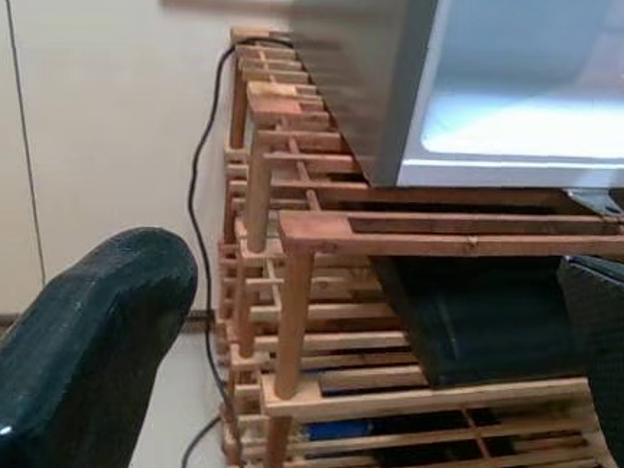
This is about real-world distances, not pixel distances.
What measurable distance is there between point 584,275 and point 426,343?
47.1 centimetres

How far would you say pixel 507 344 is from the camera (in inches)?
21.94

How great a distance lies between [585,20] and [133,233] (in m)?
0.671

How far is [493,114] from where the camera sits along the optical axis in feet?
1.777

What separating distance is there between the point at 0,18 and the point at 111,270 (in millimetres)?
805

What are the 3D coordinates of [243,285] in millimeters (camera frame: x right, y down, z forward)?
(-83, 61, 711)

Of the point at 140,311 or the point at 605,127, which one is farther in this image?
the point at 605,127

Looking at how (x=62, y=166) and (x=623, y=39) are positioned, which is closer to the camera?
(x=623, y=39)

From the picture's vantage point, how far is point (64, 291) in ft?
0.239

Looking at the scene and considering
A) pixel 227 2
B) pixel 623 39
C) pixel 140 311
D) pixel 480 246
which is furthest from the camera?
pixel 227 2

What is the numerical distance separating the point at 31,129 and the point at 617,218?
2.463ft

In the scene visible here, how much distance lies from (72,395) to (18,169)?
902 millimetres

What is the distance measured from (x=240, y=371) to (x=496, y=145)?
467mm

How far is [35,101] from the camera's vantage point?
80.5 centimetres

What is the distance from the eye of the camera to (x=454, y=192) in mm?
490

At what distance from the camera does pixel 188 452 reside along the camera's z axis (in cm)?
95.5

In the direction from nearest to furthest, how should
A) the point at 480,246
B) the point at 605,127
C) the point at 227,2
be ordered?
the point at 480,246 < the point at 605,127 < the point at 227,2

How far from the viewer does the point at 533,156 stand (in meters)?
0.484

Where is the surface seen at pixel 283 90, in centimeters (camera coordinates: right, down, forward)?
(-3.0, -15.3, 61.9)

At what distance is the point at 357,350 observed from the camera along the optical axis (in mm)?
602

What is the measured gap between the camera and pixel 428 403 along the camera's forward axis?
540mm

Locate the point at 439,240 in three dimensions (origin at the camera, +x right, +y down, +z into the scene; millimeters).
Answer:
(93, 5, 426)

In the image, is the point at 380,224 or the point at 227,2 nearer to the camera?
the point at 380,224
